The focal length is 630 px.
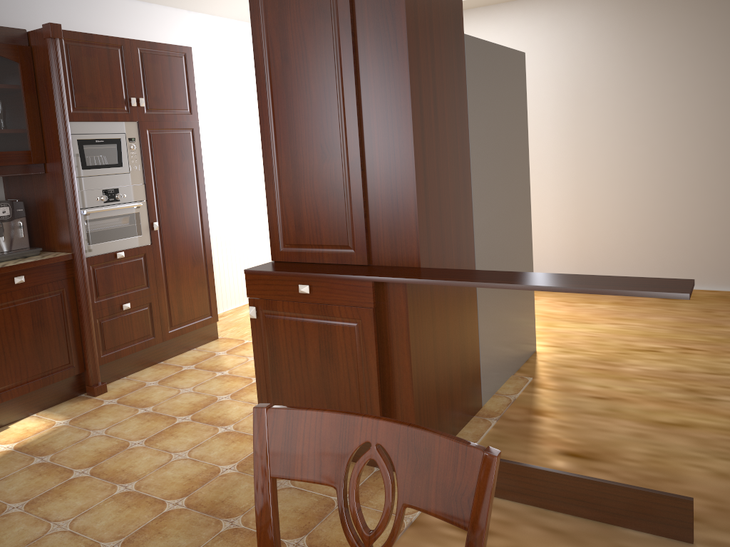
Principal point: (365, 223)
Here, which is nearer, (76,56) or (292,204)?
(292,204)

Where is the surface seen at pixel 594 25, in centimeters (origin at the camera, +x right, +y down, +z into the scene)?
(187, -161, 512)

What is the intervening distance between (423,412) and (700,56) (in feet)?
12.5

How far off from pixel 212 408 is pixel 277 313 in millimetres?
941

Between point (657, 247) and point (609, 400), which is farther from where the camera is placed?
point (657, 247)

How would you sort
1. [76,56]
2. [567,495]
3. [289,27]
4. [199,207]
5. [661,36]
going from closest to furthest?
[567,495] → [289,27] → [76,56] → [199,207] → [661,36]

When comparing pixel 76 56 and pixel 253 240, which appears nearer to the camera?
pixel 76 56

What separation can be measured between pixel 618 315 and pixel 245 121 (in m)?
3.40

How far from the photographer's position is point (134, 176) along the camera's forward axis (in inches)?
151

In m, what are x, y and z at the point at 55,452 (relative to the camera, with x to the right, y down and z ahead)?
(-1.40, 1.04, 2.86)

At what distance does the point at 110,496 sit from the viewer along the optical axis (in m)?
2.44

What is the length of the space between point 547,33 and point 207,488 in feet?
14.6

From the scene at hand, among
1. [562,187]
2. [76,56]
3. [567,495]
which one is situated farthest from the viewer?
[562,187]

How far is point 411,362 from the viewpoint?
2385mm

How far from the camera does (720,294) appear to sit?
4764 millimetres

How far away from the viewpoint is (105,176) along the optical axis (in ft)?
12.0

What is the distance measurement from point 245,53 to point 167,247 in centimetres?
222

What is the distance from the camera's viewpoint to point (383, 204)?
2.50m

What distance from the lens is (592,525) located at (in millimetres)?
2072

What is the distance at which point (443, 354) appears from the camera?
2629 millimetres

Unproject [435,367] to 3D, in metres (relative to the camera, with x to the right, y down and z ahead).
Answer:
(0.29, 0.59, 2.56)

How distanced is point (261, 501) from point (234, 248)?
15.4 ft

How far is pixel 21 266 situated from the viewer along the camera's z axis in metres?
3.20
